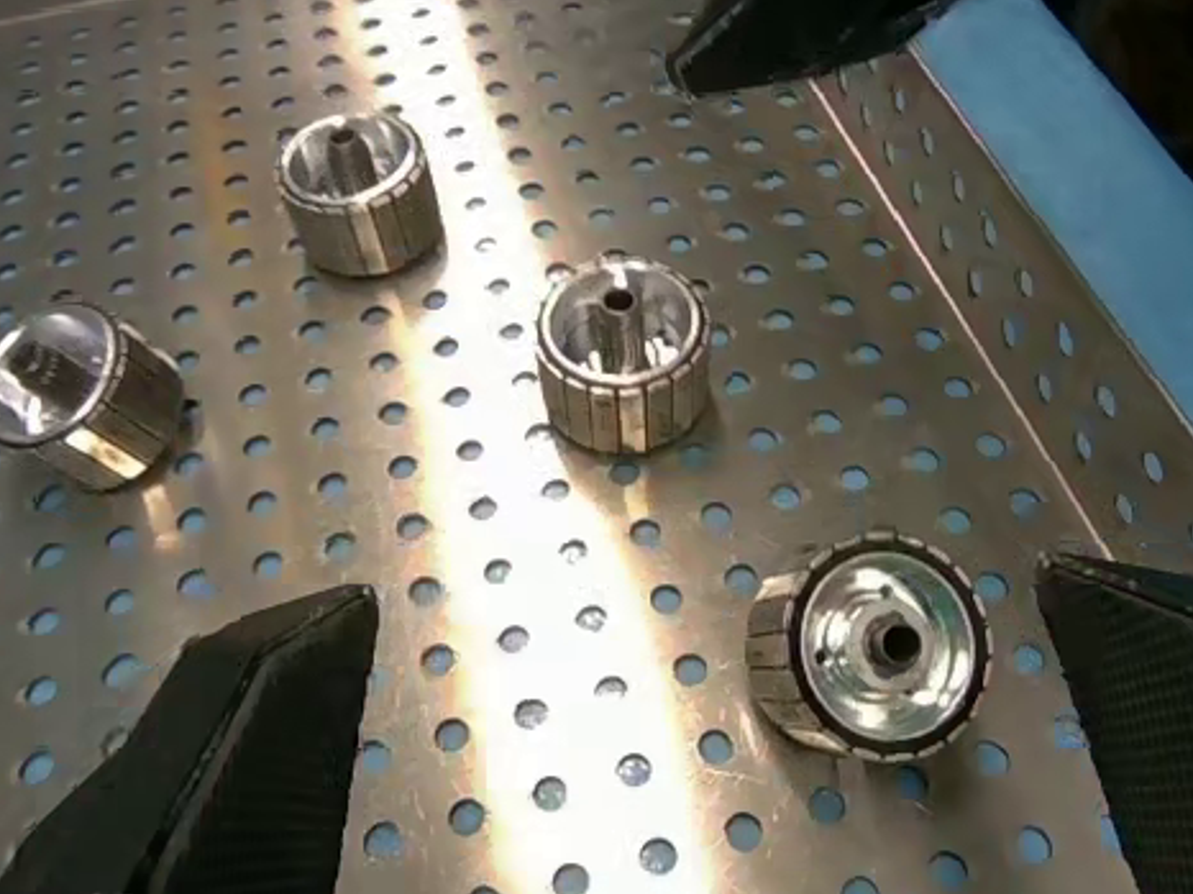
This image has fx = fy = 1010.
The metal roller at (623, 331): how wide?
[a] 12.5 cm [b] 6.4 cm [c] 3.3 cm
[c]
